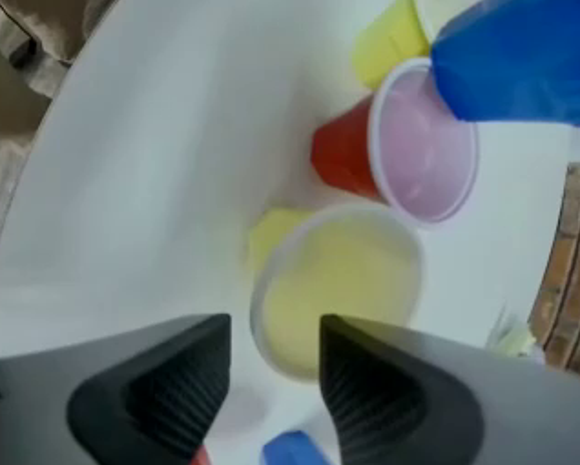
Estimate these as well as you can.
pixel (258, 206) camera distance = 0.162m
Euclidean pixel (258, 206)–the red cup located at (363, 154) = 0.078m
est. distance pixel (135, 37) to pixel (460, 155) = 0.181m
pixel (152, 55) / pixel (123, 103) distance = 0.030m
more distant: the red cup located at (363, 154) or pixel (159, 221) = pixel (159, 221)
